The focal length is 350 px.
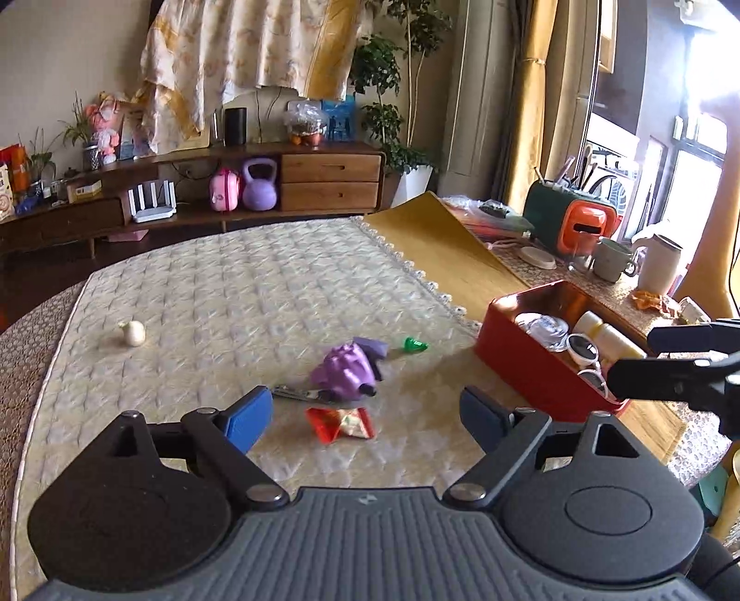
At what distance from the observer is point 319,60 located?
1.464 metres

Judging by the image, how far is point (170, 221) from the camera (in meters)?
1.510

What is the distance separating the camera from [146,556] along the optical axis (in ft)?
0.120

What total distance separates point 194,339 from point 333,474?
22.2cm

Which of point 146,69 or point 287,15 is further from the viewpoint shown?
point 287,15

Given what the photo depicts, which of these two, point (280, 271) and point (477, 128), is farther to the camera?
point (477, 128)

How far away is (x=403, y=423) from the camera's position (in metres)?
0.291

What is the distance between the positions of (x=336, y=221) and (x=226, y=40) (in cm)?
142.0

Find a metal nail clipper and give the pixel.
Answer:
(299, 393)

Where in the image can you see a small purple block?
[373, 347]

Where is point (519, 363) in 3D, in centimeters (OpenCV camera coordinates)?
(15.5, 5.7, 32.3)

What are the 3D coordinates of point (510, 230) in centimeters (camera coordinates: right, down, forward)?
(30.7, -16.3, 68.0)

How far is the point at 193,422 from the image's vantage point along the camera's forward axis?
82mm

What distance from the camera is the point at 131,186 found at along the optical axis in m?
1.419

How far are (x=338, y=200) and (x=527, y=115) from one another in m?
1.071

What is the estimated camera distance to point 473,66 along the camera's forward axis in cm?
141.9

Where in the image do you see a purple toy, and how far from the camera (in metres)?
[345, 370], 0.282 metres

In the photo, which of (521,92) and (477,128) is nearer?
(521,92)

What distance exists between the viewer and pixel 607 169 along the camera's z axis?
1.626m

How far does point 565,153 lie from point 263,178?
1.579 metres

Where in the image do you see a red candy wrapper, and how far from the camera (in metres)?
(341, 423), 0.265 metres

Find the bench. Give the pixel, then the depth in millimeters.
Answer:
(194, 296), 425 millimeters
